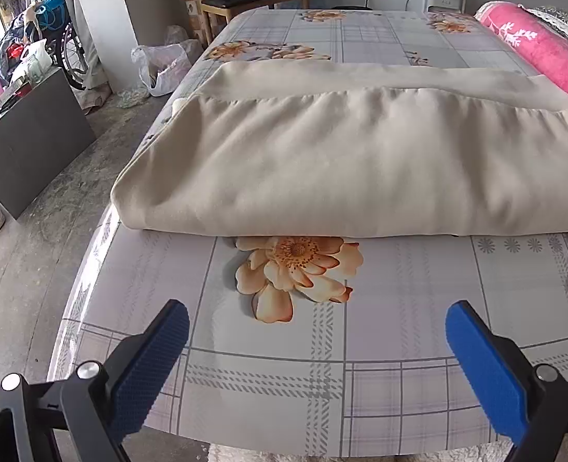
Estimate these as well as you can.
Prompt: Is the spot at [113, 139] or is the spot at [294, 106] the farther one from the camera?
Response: The spot at [113, 139].

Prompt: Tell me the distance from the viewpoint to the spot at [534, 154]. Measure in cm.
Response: Approximately 22.1 cm.

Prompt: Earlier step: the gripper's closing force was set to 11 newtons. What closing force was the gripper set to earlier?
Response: The gripper's closing force was set to 11 newtons.

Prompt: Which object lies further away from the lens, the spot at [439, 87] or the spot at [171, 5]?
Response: The spot at [171, 5].

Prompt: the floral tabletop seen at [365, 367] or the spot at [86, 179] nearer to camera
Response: The floral tabletop seen at [365, 367].

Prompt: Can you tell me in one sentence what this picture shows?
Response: A gripper with two blue-padded fingers reaches toward a piece of beige fabric lying on a table with a floral and plaid covering, with a bag and other items in the background.

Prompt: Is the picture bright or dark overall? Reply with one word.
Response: Bright

